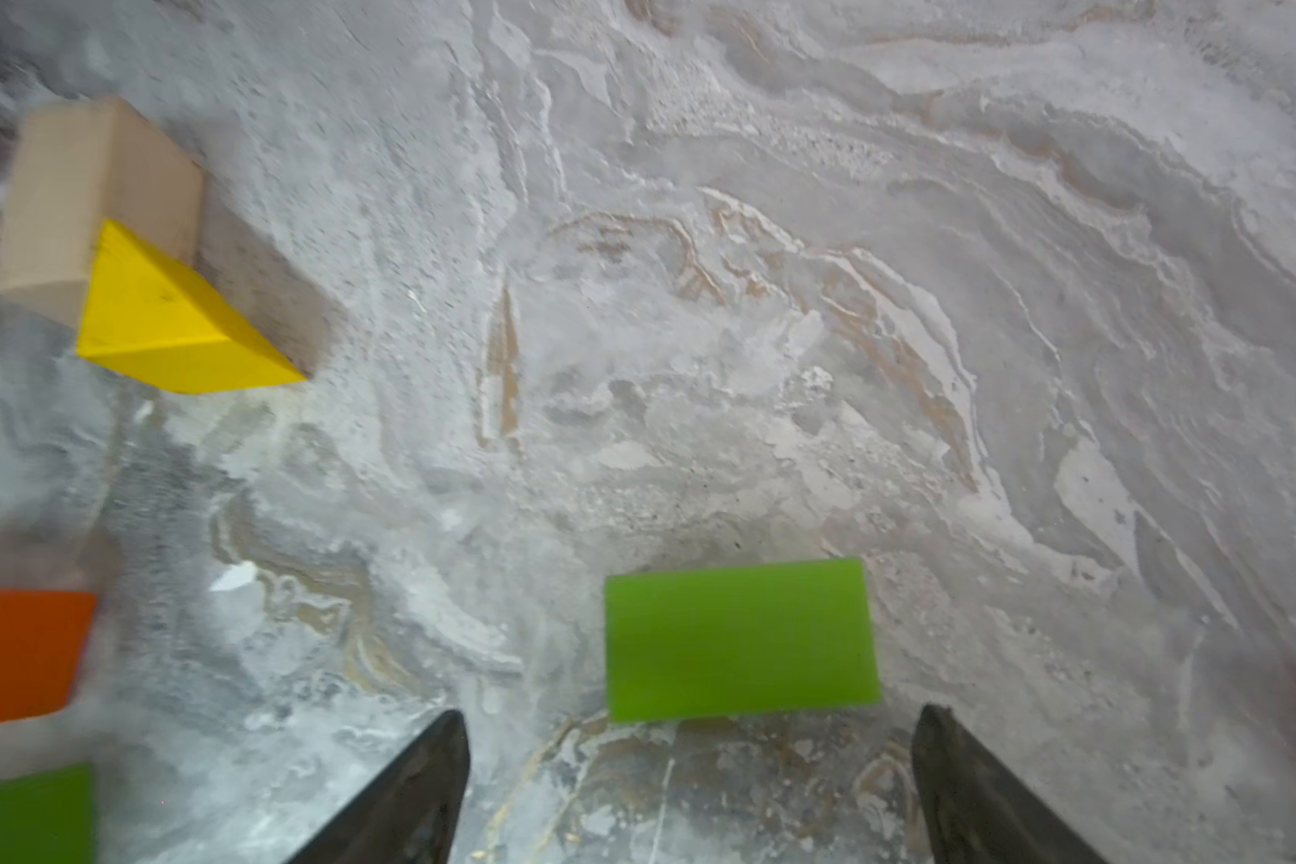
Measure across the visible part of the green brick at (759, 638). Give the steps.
Physical size ≈ 6.0 cm
Edge pixels: (605, 651), (873, 630)
Size in the image = √((873 - 605)² + (651 - 630)²) = 269 px
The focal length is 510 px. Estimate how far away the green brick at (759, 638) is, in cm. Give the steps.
Distance from the camera = focal length · physical size / size in the image = 510 · 6.0 / 269 = 11.4 cm
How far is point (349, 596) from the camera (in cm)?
14.7
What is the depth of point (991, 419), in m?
0.16
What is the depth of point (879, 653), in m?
0.14
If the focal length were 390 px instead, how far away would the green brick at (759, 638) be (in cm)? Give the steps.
Distance from the camera = focal length · physical size / size in the image = 390 · 6.0 / 269 = 8.7 cm
